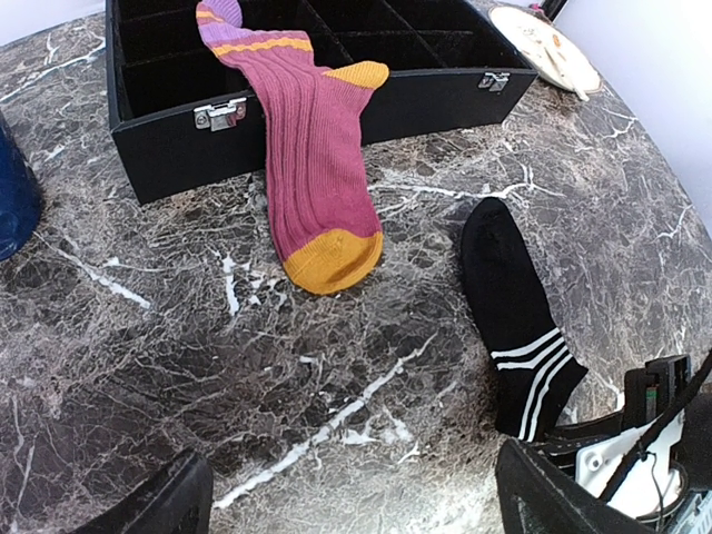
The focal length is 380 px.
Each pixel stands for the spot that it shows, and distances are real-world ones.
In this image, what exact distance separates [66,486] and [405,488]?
0.206 meters

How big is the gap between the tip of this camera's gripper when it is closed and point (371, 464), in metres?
0.130

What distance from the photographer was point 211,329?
0.217 m

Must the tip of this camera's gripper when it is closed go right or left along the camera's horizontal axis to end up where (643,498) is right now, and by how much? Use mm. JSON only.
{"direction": "right", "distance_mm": 130}

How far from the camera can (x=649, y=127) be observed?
524 millimetres

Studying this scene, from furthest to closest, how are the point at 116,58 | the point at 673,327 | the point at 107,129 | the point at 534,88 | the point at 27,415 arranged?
1. the point at 534,88
2. the point at 673,327
3. the point at 107,129
4. the point at 116,58
5. the point at 27,415

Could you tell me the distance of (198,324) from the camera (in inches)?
8.53

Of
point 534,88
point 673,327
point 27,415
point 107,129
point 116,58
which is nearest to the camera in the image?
point 27,415

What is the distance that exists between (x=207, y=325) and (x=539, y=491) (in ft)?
0.647

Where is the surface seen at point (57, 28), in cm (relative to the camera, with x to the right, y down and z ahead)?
(-33.8, -28.0, 29.3)

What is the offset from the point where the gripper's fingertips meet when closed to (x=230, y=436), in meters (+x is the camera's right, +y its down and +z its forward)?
(-0.068, 0.041, 0.103)

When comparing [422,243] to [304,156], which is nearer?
[304,156]

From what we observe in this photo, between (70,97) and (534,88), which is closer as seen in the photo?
(70,97)

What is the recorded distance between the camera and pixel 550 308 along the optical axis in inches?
11.01

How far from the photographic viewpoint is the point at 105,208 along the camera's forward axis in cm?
23.0

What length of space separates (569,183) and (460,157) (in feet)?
0.450

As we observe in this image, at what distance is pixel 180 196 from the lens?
0.247 metres

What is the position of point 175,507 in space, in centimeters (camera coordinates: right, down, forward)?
(-3.9, 5.5, 6.9)

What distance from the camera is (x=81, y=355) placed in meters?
0.190

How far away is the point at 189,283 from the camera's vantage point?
22.5cm

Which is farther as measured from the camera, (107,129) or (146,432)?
(107,129)

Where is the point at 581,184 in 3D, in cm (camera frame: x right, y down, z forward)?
(25.7, -9.2, 35.7)

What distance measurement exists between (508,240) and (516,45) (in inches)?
13.72

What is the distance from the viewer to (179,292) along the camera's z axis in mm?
222

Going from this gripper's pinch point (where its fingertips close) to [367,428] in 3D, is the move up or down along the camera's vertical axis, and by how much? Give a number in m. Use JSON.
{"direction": "down", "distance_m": 0.042}

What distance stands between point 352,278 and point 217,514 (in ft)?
0.540

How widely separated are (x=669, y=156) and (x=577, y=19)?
34.0 cm
